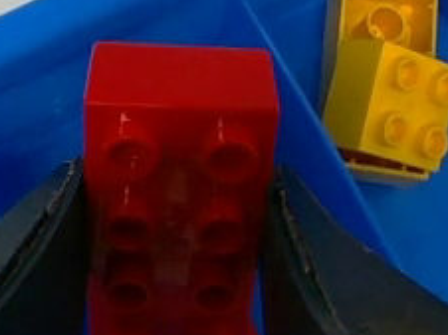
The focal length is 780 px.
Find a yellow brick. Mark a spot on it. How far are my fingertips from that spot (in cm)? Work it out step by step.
Where the fingertips would meet: pixel (176, 176), depth ≈ 14.9 cm
Yellow brick: pixel (393, 94), depth ≈ 21.5 cm
Forward = object depth − fingertip depth = 21.5 − 14.9 = 6.6 cm
Right of the fingertips ≈ 5.7 cm
Down from the fingertips ≈ -1.5 cm
Distance = √(forward² + right² + down²) = √(6.6² + 5.7² + (-1.5)²) = 8.8 cm
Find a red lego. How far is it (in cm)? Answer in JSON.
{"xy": [181, 119], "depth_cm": 12.7}
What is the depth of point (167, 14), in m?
0.197
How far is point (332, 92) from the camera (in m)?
0.227
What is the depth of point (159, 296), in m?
0.152
